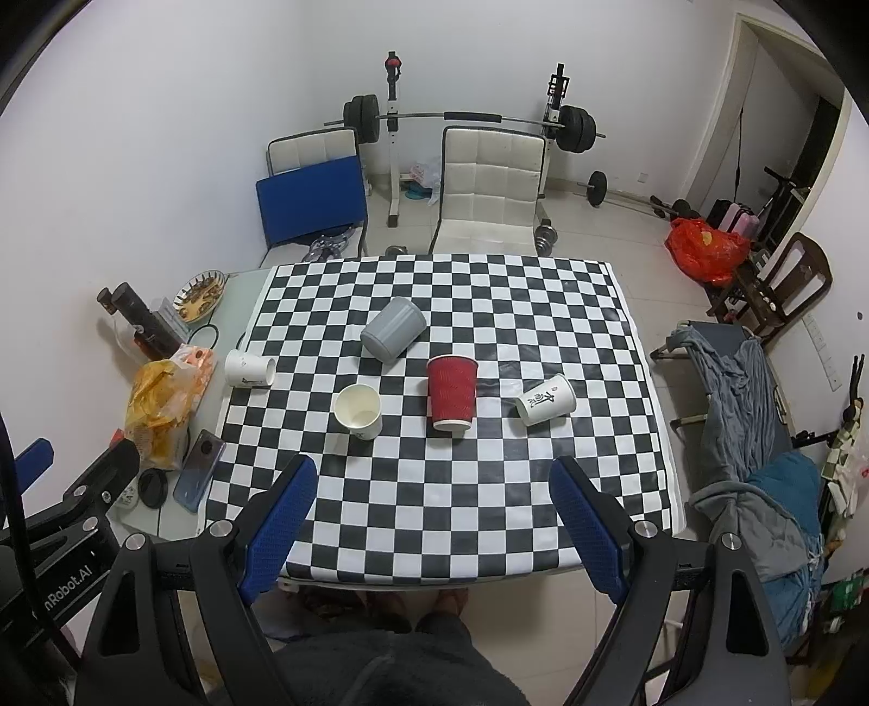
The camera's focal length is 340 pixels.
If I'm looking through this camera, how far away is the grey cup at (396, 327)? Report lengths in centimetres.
59.8 cm
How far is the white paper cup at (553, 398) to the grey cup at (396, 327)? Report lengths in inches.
11.8 in
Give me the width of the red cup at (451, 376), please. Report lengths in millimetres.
76 mm
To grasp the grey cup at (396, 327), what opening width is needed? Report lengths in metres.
0.080 m
